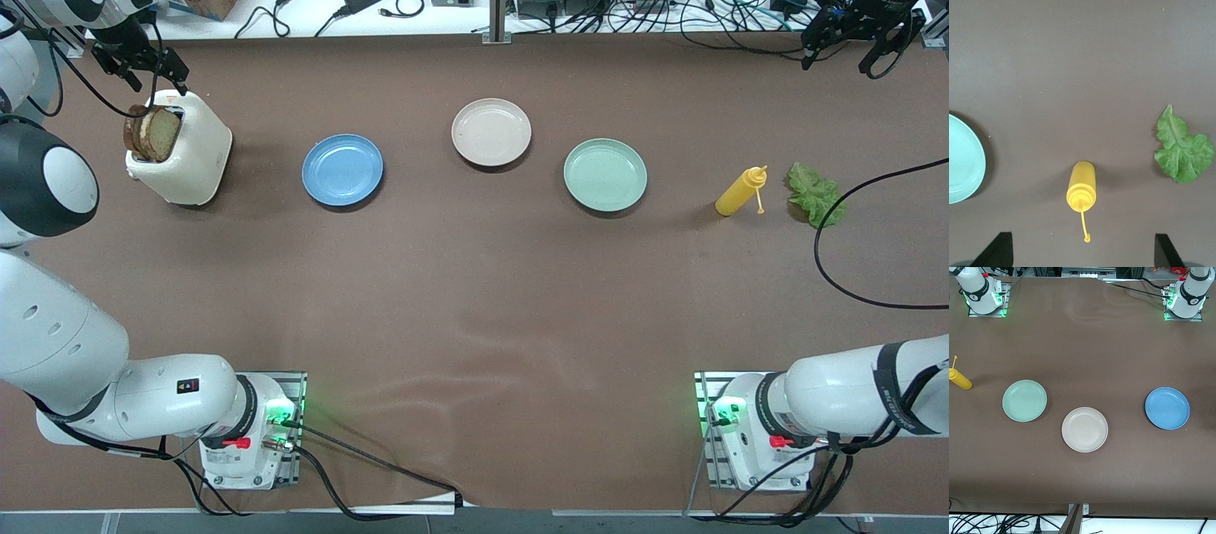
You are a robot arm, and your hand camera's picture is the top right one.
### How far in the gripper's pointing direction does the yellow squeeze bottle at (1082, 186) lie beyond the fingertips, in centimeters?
about 21.9 centimeters

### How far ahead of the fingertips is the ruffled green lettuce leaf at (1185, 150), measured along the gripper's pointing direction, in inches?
about 13.7 inches

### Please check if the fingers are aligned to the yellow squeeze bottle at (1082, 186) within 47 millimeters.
yes

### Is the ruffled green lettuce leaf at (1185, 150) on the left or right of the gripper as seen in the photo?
right

